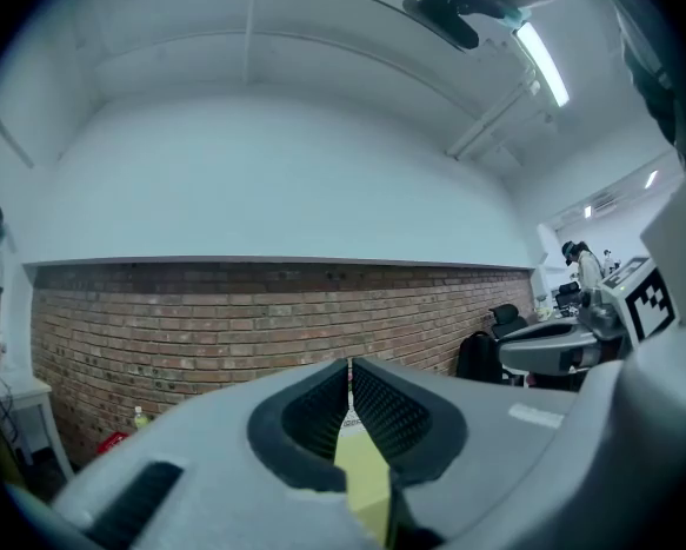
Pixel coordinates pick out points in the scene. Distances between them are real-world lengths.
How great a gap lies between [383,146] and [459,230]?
91.9 centimetres

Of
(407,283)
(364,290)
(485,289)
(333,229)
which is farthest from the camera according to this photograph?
(485,289)

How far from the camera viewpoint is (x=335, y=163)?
99.9 cm

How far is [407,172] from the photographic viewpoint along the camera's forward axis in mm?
1231

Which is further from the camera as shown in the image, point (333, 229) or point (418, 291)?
point (418, 291)

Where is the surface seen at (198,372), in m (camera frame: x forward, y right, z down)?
(0.618, -0.658, 0.448)

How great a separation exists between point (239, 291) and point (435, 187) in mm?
1618

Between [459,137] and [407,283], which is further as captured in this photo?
[459,137]

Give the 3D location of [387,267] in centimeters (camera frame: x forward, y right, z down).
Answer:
(110.0, 28.2, -4.5)

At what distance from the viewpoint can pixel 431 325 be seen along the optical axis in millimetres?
1099

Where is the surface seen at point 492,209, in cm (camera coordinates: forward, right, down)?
(171.1, 181.8, -79.7)

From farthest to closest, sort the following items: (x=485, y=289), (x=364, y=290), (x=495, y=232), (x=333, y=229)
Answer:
(x=495, y=232) → (x=485, y=289) → (x=364, y=290) → (x=333, y=229)

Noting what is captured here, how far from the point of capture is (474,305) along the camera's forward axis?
131.6 cm

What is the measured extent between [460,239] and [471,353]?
856mm

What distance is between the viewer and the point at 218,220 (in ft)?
2.253

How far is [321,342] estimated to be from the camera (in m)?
0.850

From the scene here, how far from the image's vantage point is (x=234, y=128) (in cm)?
82.1

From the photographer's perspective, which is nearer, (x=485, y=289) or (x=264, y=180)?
(x=264, y=180)

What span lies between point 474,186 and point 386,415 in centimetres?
247.2

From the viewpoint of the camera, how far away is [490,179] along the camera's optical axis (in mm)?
2029

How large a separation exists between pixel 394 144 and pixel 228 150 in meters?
1.283

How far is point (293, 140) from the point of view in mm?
938

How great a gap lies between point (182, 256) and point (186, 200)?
0.285m
